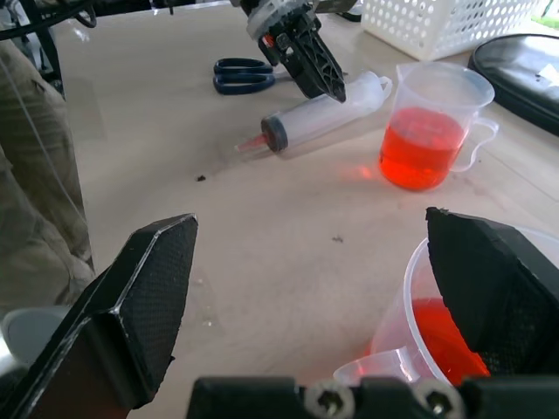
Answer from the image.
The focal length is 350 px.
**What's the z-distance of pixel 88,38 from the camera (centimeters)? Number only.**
52.2

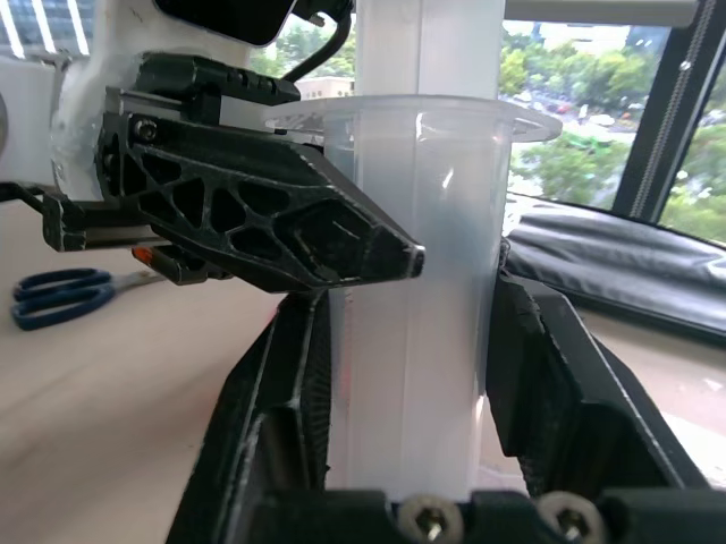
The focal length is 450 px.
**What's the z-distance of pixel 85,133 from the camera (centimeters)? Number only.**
12.7

